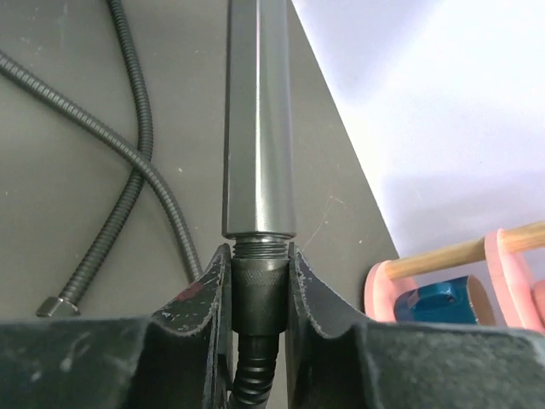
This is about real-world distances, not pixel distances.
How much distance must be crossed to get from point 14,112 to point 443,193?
0.624 meters

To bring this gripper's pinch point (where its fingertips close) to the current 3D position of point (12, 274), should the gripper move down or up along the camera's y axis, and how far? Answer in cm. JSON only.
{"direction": "down", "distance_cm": 2.5}

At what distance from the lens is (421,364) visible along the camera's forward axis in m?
0.031

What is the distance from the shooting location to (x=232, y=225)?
121mm

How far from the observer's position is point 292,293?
0.092 metres

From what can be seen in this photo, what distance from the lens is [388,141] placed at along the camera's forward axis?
0.652 metres

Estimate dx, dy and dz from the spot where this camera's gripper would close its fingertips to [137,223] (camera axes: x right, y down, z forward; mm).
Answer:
(-114, -6, 142)

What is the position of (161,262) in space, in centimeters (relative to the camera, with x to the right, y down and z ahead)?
(-9.8, 4.8, 29.5)

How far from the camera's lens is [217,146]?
39.5cm

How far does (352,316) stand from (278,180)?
0.061 meters

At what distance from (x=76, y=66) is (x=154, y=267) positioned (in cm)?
19.7

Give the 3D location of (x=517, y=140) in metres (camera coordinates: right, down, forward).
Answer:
(0.392, -0.107, 0.528)

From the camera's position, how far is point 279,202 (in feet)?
0.403

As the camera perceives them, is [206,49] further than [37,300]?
Yes

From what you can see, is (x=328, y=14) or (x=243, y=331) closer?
(x=243, y=331)

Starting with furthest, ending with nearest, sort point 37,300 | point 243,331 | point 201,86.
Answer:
1. point 201,86
2. point 37,300
3. point 243,331

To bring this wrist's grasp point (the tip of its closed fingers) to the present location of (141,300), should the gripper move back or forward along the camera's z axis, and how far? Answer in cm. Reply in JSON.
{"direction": "forward", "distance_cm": 12.3}

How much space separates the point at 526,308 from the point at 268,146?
42.0 centimetres

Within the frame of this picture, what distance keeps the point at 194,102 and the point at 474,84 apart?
0.465 meters

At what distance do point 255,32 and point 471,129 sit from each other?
55.6 centimetres

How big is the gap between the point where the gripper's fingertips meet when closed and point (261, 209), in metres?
0.035

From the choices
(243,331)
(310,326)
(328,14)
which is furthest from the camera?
(328,14)

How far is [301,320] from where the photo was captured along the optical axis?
0.242 feet

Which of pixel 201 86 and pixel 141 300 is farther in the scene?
pixel 201 86

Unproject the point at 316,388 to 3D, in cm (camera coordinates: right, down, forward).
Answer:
(0.8, 3.1, 5.7)

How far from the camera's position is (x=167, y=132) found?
35.0 centimetres

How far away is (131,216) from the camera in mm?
290
